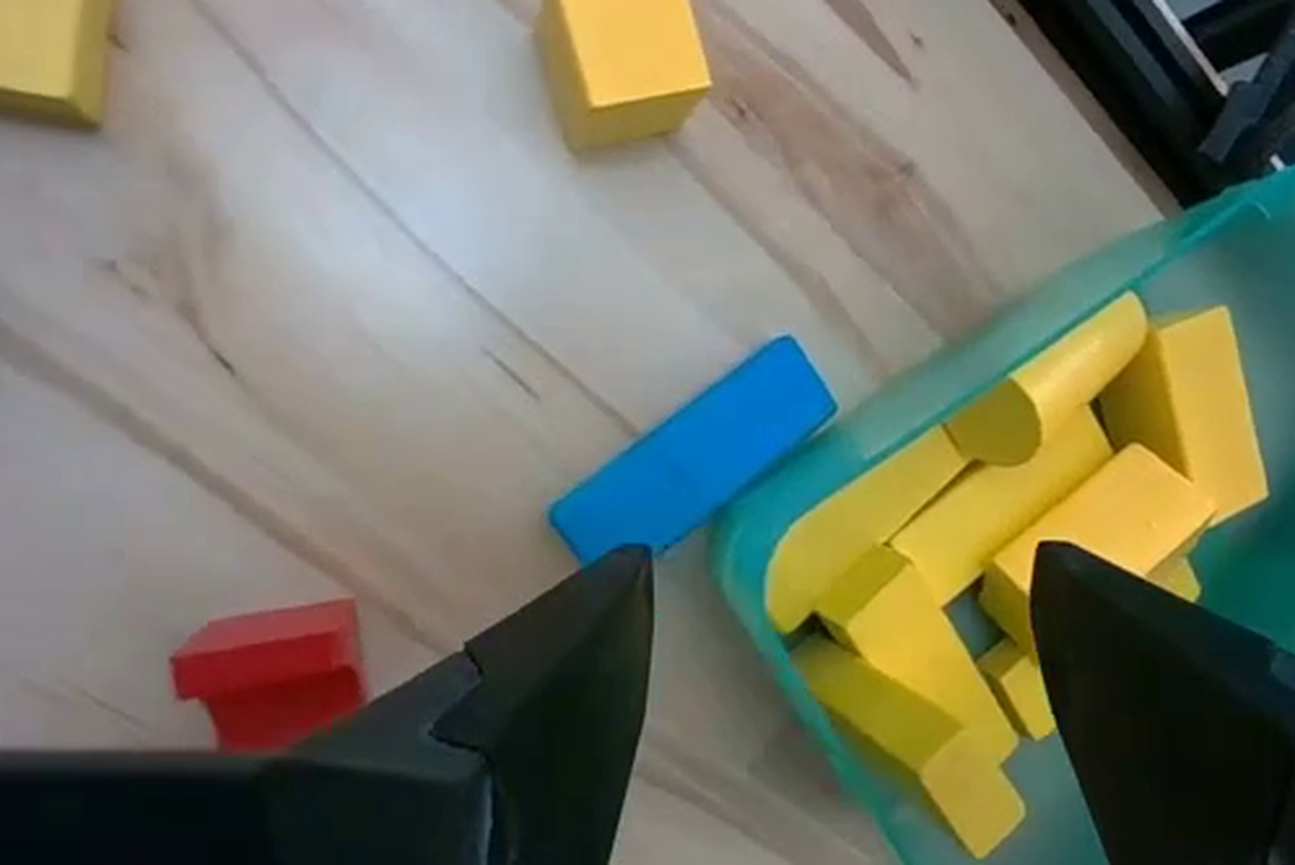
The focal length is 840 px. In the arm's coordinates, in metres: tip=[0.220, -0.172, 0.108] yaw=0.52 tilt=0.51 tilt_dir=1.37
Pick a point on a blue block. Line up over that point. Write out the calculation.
Blue block: at (647, 500)
Going straight down, the gripper lands at: (660, 519)
Error right in the picture: about -0.003 m
Error up in the picture: about 0.005 m
Picture right, in the arm's axes = (cos(yaw), sin(yaw)) = (cos(0.52), sin(0.52)) = (0.868, 0.497)
Picture up, in the arm's axes = (-sin(yaw), cos(yaw)) = (-0.497, 0.868)
Move = error right * picture right + error up * picture up = -0.003 * (0.868, 0.497) + 0.005 * (-0.497, 0.868) = (-0.005, 0.003) m
Target = tip + move = (0.220, -0.172) + (-0.005, 0.003) = (0.215, -0.169) m
Distance to move = sqrt((-0.005)^2 + 0.003^2) = 0.006 m
Already lined up (within 0.02 m)? 0.006 < 0.02, so yes
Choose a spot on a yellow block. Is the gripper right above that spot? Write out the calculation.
Yellow block: at (1003, 424)
Going straight down, the gripper lands at: (660, 519)
Error right in the picture: about 0.083 m
Error up in the picture: about 0.024 m
Picture right, in the arm's axes = (cos(yaw), sin(yaw)) = (cos(0.52), sin(0.52)) = (0.868, 0.497)
Picture up, in the arm's axes = (-sin(yaw), cos(yaw)) = (-0.497, 0.868)
Move = error right * picture right + error up * picture up = 0.083 * (0.868, 0.497) + 0.024 * (-0.497, 0.868) = (0.060, 0.062) m
Target = tip + move = (0.220, -0.172) + (0.060, 0.062) = (0.280, -0.110) m
Distance to move = sqrt(0.060^2 + 0.062^2) = 0.086 m
Lined up (within 0.02 m)? 0.086 >= 0.02, so no
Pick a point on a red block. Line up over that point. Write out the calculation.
Red block: at (271, 663)
Going straight down, the gripper lands at: (660, 519)
Error right in the picture: about -0.082 m
Error up in the picture: about -0.026 m
Picture right, in the arm's axes = (cos(yaw), sin(yaw)) = (cos(0.52), sin(0.52)) = (0.868, 0.497)
Picture up, in the arm's axes = (-sin(yaw), cos(yaw)) = (-0.497, 0.868)
Move = error right * picture right + error up * picture up = -0.082 * (0.868, 0.497) + (-0.026) * (-0.497, 0.868) = (-0.058, -0.063) m
Target = tip + move = (0.220, -0.172) + (-0.058, -0.063) = (0.162, -0.235) m
Distance to move = sqrt((-0.058)^2 + (-0.063)^2) = 0.086 m
Already lined up (within 0.02 m)? 0.086 >= 0.02, so no
